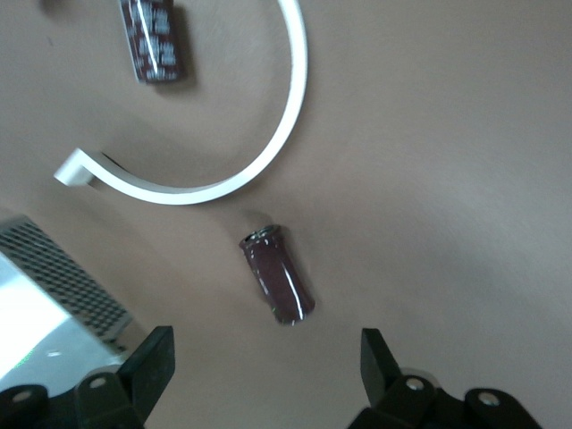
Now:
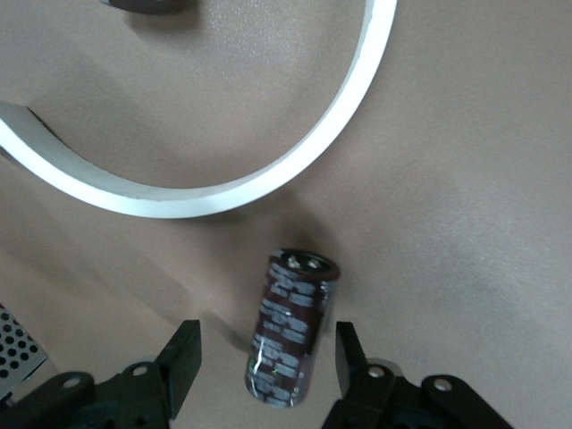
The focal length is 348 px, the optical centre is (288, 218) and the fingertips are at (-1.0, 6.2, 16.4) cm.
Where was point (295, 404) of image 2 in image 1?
[303, 316]
